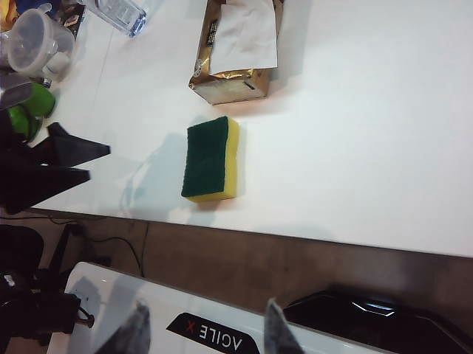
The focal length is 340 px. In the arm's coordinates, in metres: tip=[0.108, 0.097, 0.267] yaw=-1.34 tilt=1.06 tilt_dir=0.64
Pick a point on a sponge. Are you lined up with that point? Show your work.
Sponge: pixel (212, 140)
Where the gripper would land if lowered vertically: (407, 312)
Offset right in the image ~ -0.197 m
Offset up in the image ~ 0.203 m
Image right, in the arm's axes = (cos(yaw), sin(yaw)) = (cos(-1.34), sin(-1.34)) = (0.229, -0.973)
Image up, in the arm's axes = (-sin(yaw), cos(yaw)) = (0.973, 0.229)
Move = offset right * image right + offset up * image up = -0.197 * (0.229, -0.973) + 0.203 * (0.973, 0.229) = (0.152, 0.238) m
Target = tip + move = (0.108, 0.097) + (0.152, 0.238) = (0.260, 0.335) m
Distance to move = sqrt(0.152**2 + 0.238**2) = 0.282 m
Lined up (within 0.02 m)? 0.282 >= 0.02, so no
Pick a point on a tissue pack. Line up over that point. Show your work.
Tissue pack: pixel (248, 84)
Where the gripper would land if lowered vertically: (407, 312)
Offset right in the image ~ -0.132 m
Offset up in the image ~ 0.258 m
Image right, in the arm's axes = (cos(yaw), sin(yaw)) = (cos(-1.34), sin(-1.34)) = (0.229, -0.973)
Image up, in the arm's axes = (-sin(yaw), cos(yaw)) = (0.973, 0.229)
Move = offset right * image right + offset up * image up = -0.132 * (0.229, -0.973) + 0.258 * (0.973, 0.229) = (0.221, 0.188) m
Target = tip + move = (0.108, 0.097) + (0.221, 0.188) = (0.329, 0.285) m
Distance to move = sqrt(0.221**2 + 0.188**2) = 0.290 m
Lined up before the move (within 0.02 m)? 0.290 >= 0.02, so no
